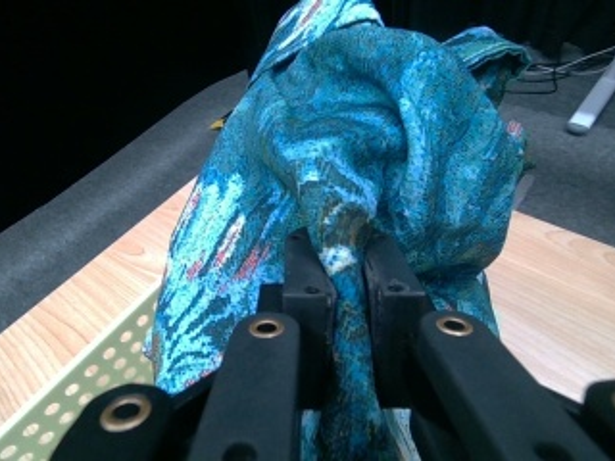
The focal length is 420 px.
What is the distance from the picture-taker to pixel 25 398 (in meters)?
0.337

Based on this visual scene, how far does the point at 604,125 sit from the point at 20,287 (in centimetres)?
198.7

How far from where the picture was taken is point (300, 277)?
0.263 ft

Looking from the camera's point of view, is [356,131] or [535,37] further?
[535,37]

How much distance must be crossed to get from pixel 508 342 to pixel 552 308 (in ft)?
0.170

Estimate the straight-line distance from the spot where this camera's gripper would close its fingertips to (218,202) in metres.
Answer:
0.036

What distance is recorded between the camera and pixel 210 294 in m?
0.104

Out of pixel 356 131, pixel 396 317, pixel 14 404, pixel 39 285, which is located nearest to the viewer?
pixel 396 317

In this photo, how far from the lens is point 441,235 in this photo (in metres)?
0.100

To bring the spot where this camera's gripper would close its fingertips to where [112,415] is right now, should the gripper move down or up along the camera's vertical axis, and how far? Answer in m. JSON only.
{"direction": "down", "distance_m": 0.019}

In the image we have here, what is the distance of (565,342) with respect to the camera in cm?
32.3

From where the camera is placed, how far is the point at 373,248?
0.291 ft

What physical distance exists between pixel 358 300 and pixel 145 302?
242mm

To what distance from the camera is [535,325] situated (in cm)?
33.5

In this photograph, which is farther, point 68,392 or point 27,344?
point 27,344

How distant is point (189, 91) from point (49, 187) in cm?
62.3

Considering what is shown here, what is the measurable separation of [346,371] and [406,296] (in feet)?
0.059

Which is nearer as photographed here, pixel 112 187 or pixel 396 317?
pixel 396 317

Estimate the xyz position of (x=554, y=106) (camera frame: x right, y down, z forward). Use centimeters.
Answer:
(92.8, -46.6, 158.4)

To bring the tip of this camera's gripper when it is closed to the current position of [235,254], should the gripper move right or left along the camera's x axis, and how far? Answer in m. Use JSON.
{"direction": "left", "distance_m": 0.025}

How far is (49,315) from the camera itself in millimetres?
386

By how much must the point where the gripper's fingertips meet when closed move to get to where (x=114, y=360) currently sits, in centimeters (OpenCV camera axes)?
(-13.9, 8.3, 17.1)

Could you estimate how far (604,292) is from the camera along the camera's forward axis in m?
0.347

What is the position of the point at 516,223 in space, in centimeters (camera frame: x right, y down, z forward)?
(19.9, -0.6, 40.3)

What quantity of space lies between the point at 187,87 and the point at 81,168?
50.0 cm

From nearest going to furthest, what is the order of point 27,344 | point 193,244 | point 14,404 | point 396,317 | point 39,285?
point 396,317 → point 193,244 → point 14,404 → point 27,344 → point 39,285

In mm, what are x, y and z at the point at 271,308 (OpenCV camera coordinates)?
(-7, 15, 81)
